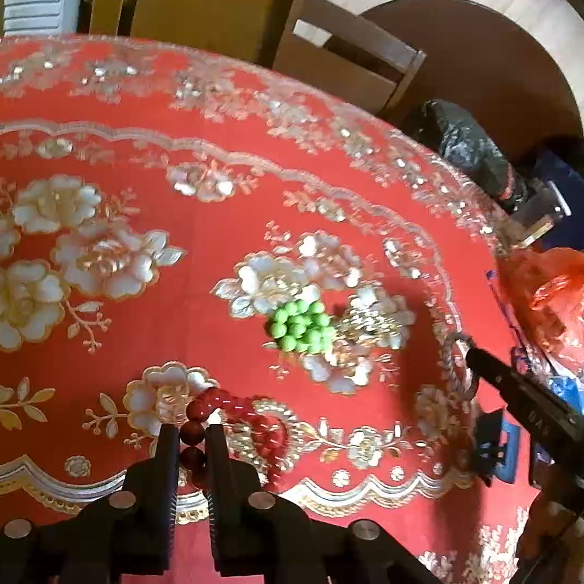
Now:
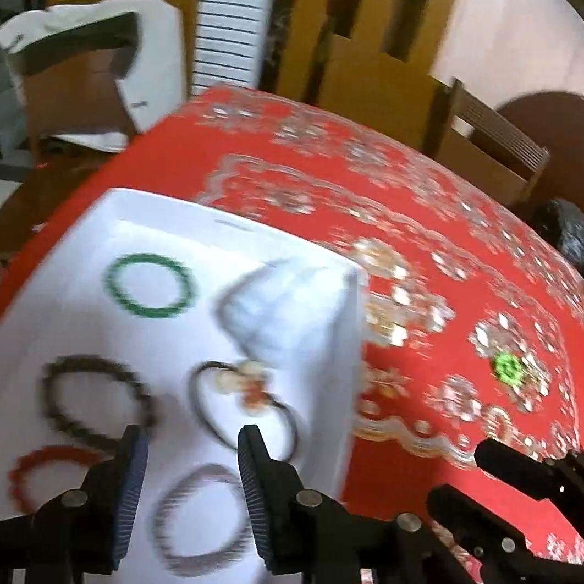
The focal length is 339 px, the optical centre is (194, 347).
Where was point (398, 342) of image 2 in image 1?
[41, 332]
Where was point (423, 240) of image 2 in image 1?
[159, 155]
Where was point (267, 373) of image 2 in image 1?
out of view
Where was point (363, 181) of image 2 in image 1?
[87, 101]
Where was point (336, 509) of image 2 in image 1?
on the gripper
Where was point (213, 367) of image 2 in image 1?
out of view
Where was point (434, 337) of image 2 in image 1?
[125, 307]
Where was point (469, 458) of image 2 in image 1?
[194, 505]
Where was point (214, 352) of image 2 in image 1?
out of view
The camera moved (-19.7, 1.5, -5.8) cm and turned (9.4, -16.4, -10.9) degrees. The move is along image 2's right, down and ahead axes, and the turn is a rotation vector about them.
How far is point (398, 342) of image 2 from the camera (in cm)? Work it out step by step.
Same point in image 1: (41, 332)
Lens distortion: too large to triangulate
Estimated depth ~ 24.0 cm
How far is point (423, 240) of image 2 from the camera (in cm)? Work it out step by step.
Same point in image 1: (159, 155)
Lens distortion: too large to triangulate
Estimated depth ~ 31.0 cm
